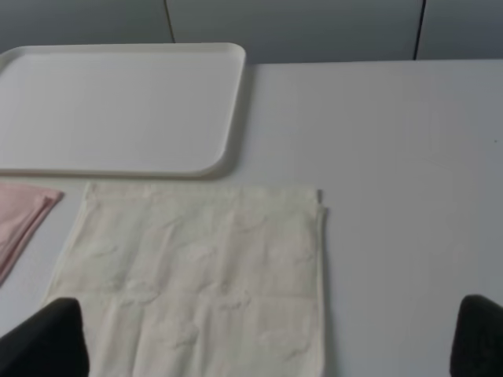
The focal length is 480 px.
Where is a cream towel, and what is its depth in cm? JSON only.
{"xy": [204, 276], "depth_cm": 43.3}
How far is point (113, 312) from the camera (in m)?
0.414
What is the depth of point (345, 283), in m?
0.424
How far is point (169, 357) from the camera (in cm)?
38.1
